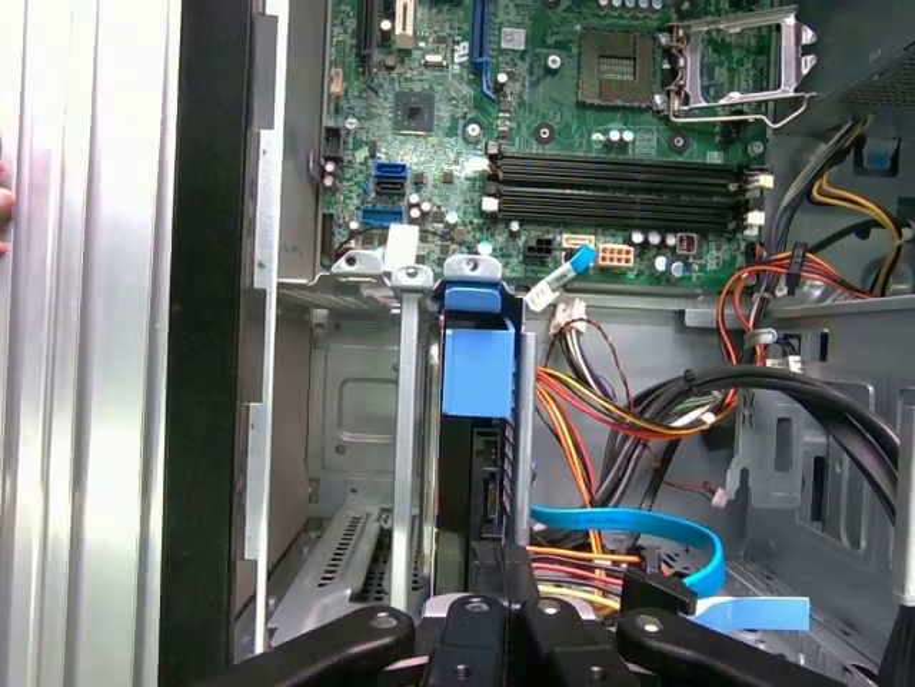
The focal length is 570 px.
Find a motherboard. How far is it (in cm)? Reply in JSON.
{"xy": [503, 128], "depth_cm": 31.2}
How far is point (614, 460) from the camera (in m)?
0.272
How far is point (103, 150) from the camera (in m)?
0.322
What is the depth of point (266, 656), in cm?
9.5
